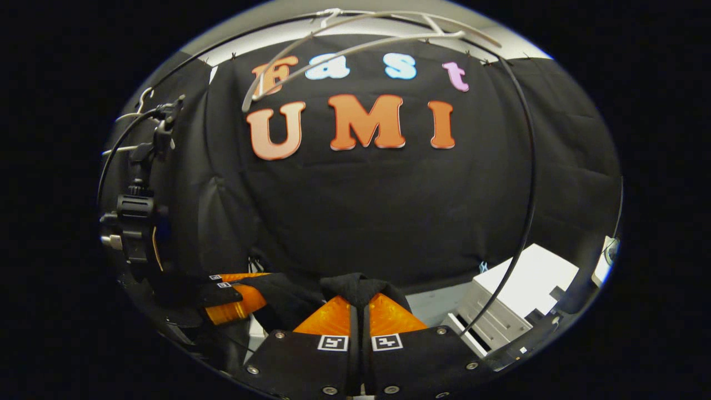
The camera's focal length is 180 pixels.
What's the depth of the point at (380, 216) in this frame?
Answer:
89.9 cm
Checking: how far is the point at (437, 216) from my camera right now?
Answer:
93.1 cm
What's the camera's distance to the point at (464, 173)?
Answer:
88.1 cm
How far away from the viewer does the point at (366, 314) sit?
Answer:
9.1 cm
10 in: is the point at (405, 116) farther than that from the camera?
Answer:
yes
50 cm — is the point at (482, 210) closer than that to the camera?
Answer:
no
